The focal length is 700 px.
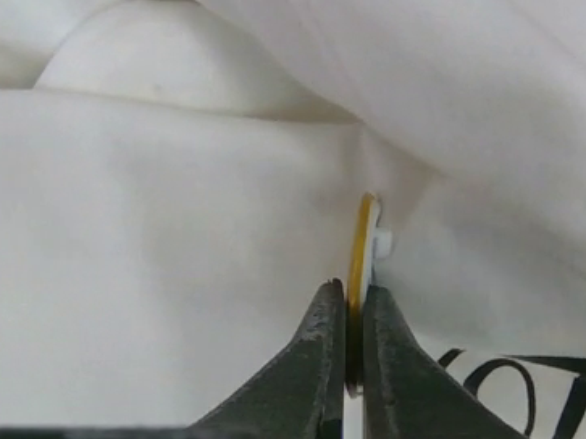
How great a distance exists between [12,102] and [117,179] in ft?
0.100

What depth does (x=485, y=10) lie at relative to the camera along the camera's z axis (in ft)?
0.349

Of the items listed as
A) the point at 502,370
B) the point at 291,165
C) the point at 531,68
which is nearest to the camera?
the point at 531,68

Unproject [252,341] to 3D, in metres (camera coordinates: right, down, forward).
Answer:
(-0.009, 0.030, 0.173)

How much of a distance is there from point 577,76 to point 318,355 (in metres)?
0.056

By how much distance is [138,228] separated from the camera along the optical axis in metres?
0.173

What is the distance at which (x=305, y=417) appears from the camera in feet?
0.270

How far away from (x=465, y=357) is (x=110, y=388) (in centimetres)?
9.1

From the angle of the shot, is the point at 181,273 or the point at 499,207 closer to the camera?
the point at 499,207

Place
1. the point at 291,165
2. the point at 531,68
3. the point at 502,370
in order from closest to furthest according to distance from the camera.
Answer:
the point at 531,68 < the point at 502,370 < the point at 291,165

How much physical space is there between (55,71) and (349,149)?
0.074 m

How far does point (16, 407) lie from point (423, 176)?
0.393ft

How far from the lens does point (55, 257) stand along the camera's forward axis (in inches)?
6.98

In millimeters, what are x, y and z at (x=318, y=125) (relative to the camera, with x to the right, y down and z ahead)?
(7, -23, 169)

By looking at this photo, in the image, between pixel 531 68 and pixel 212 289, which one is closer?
pixel 531 68

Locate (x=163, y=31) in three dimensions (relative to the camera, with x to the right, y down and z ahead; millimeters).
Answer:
(-31, -46, 175)

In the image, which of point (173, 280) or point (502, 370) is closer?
point (502, 370)

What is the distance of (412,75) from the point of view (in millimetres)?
116

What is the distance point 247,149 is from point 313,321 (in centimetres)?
5.9

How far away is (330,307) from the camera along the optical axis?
13.0 centimetres

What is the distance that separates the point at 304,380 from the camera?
0.311 feet

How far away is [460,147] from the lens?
0.377ft

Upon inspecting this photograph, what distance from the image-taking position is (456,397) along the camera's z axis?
0.089 m
